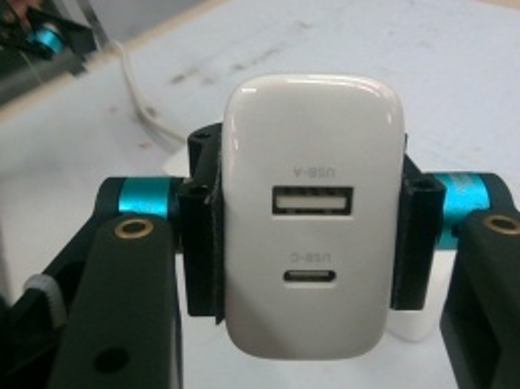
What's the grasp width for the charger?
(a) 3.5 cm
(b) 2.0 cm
(a)

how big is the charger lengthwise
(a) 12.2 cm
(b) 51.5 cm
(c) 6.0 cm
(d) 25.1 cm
(c)

